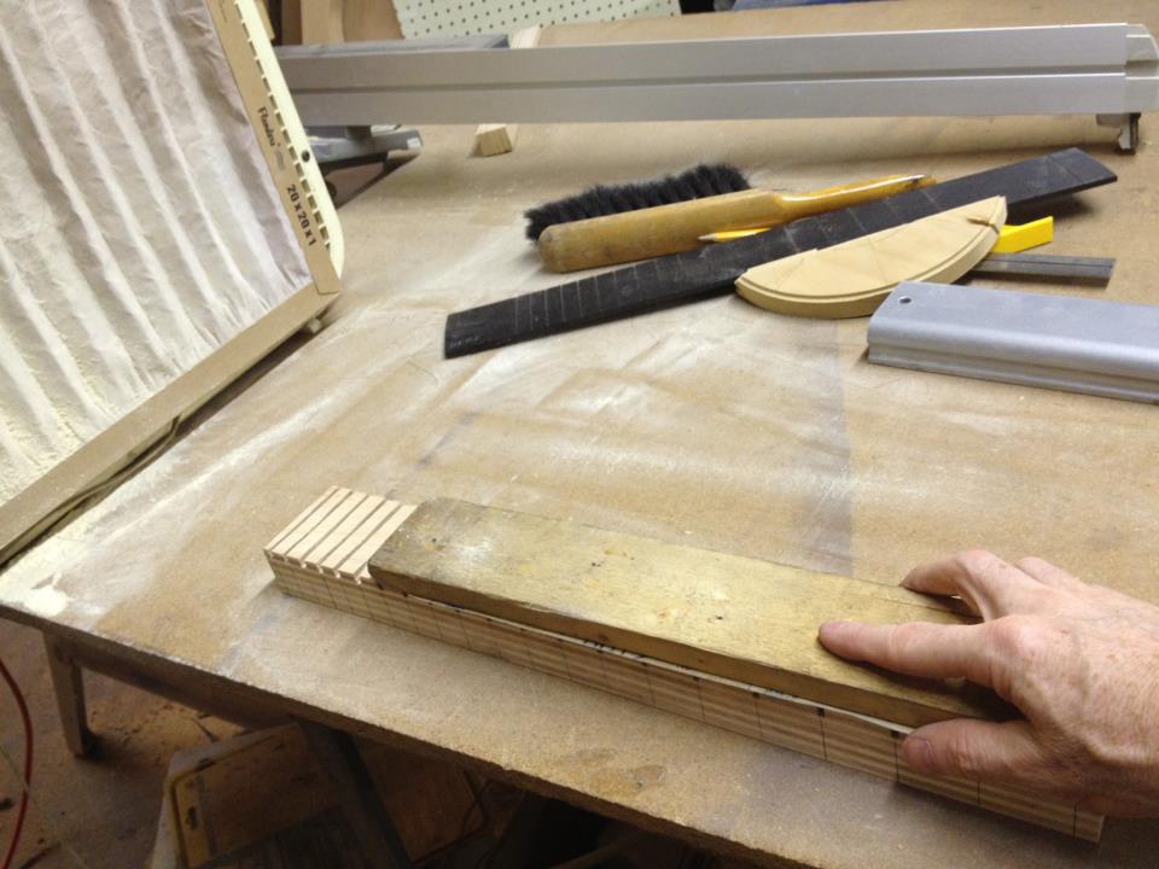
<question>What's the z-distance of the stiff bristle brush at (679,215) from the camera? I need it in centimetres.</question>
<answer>97.8</answer>
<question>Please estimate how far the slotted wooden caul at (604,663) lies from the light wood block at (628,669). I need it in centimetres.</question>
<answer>1.3</answer>
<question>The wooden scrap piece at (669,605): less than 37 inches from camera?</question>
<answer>Yes.</answer>
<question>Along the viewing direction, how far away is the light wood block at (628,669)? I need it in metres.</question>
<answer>0.666</answer>
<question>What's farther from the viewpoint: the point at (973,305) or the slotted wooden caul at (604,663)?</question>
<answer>point at (973,305)</answer>
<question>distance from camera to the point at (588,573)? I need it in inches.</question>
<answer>26.8</answer>
